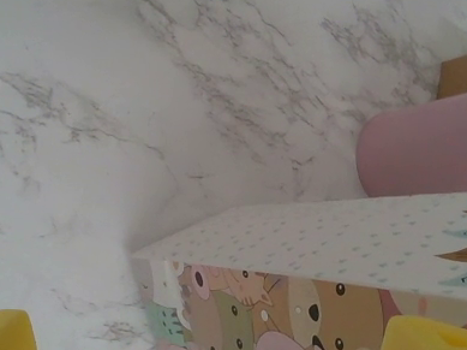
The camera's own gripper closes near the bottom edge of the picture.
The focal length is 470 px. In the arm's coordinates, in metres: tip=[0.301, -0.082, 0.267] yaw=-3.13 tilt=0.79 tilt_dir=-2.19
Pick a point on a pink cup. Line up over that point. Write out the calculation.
Pink cup: at (450, 144)
Going straight down, the gripper lands at: (17, 267)
Error right in the picture ≈ 0.325 m
Error up in the picture ≈ 0.102 m
Picture right, in the arm's axes = (cos(yaw), sin(yaw)) = (cos(-3.13), sin(-3.13)) = (-1.000, -0.012)
Picture up, in the arm's axes = (-sin(yaw), cos(yaw)) = (0.012, -1.000)
Move = error right * picture right + error up * picture up = 0.325 * (-1.000, -0.012) + 0.102 * (0.012, -1.000) = (-0.324, -0.106) m
New position = tip + move = (0.301, -0.082) + (-0.324, -0.106) = (-0.023, -0.188) m
Distance to move = sqrt((-0.324)^2 + (-0.106)^2) = 0.341 m
Already lined up (within 0.02 m)? 0.341 >= 0.02, so no
